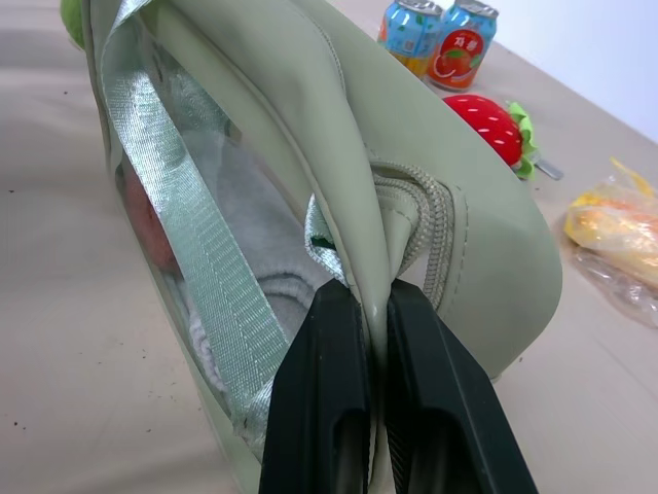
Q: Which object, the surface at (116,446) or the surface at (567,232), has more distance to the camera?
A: Of the pair the surface at (116,446) and the surface at (567,232), the one farther out is the surface at (567,232).
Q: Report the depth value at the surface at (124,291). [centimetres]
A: Relative to the camera, the surface at (124,291) sits at a depth of 21.7 centimetres.
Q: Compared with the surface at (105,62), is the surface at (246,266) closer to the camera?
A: yes
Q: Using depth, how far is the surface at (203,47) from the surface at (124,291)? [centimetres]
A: The estimated distance from the surface at (124,291) to the surface at (203,47) is 14.3 centimetres.
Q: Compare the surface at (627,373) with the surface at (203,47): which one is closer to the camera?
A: Of the surface at (627,373) and the surface at (203,47), the lower depth value goes to the surface at (203,47).
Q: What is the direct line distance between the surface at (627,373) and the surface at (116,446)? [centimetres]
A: Between the surface at (627,373) and the surface at (116,446), the distance is 28.4 centimetres.
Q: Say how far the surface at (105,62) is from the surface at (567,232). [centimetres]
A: The 3D distance between the surface at (105,62) and the surface at (567,232) comes to 32.7 centimetres.
